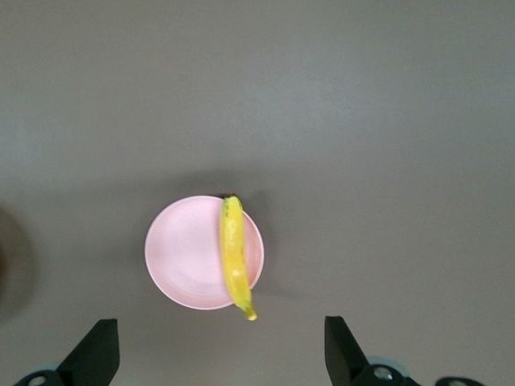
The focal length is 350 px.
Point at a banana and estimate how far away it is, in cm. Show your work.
Pixel: (234, 254)
Edge pixels: (227, 196), (241, 309)
Size in the image = √((241 - 227)² + (309 - 196)²) = 114 px
Actual size ≈ 18.0 cm
Distance = focal length × actual size / size in the image = 350 × 18.0 / 114 = 55.3 cm
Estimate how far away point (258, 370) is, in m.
0.65
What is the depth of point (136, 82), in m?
0.56
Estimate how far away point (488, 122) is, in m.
0.57
